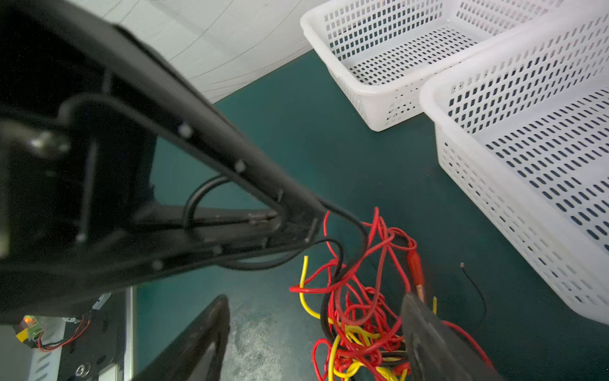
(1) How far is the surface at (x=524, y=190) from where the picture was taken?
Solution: 15.5 centimetres
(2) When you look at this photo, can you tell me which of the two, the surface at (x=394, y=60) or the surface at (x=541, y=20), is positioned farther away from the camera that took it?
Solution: The surface at (x=394, y=60)
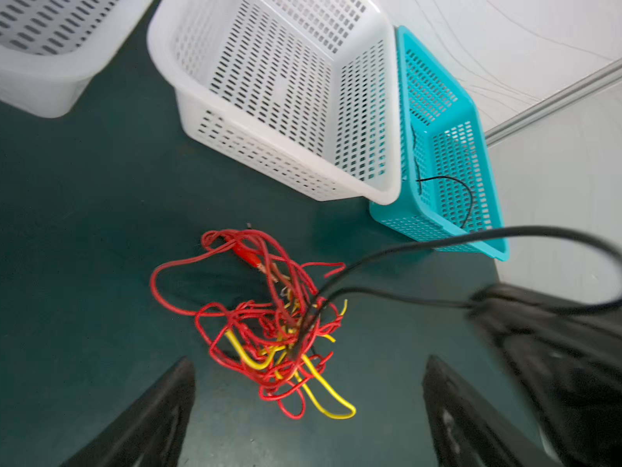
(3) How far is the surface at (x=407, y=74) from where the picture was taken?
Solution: 51.0 centimetres
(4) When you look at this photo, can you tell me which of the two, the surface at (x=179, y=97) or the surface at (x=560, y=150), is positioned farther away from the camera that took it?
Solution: The surface at (x=560, y=150)
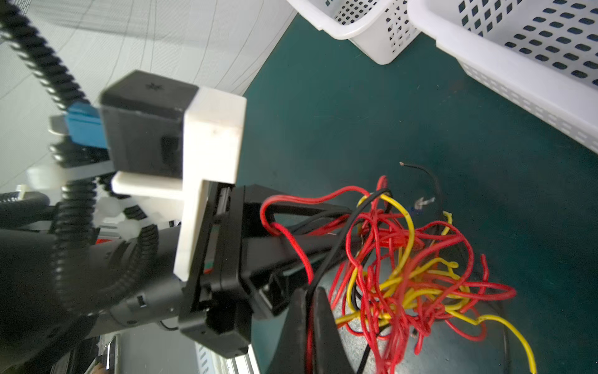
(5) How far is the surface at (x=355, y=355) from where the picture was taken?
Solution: 22.9 centimetres
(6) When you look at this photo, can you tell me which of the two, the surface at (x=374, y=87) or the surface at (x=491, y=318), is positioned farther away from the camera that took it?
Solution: The surface at (x=374, y=87)
